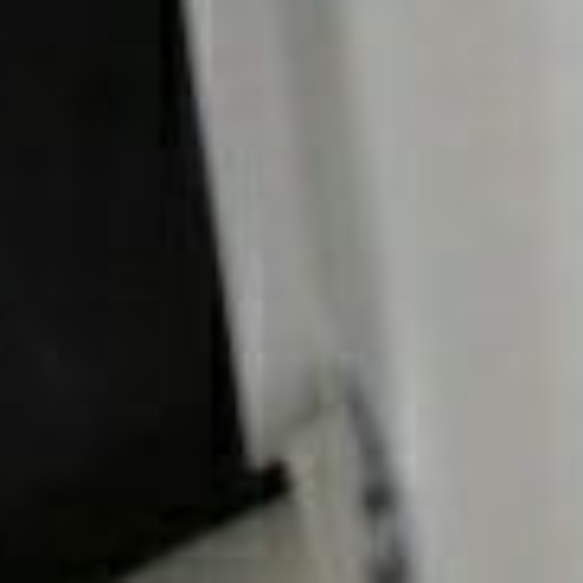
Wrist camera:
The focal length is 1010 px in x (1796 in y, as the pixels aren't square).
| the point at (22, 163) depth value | 21.0 cm. |
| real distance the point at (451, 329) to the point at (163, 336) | 10.7 cm. |
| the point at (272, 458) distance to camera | 24.2 cm. |
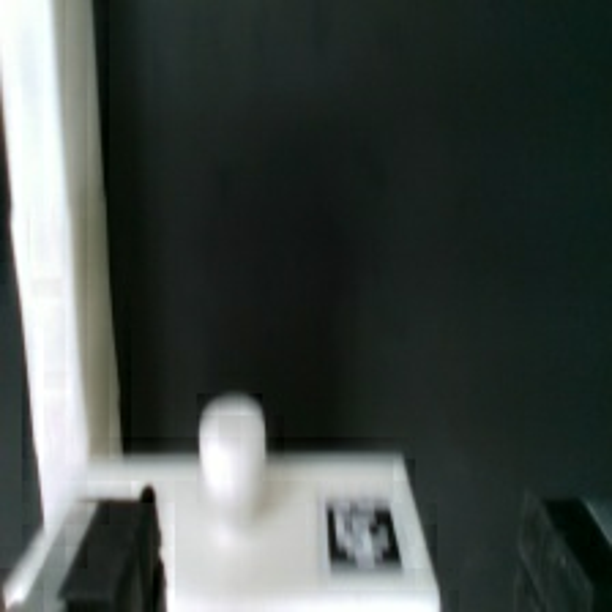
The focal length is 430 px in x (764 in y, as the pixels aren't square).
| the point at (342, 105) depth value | 18.2 cm. |
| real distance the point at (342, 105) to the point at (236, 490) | 10.4 cm. |
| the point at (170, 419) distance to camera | 20.1 cm. |
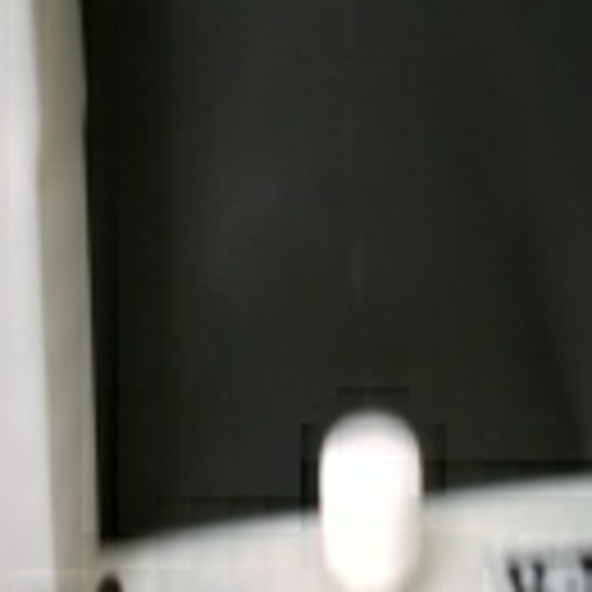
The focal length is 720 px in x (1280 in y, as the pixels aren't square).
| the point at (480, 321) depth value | 16.2 cm. |
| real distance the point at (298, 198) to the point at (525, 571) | 6.6 cm. |
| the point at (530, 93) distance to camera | 15.5 cm. |
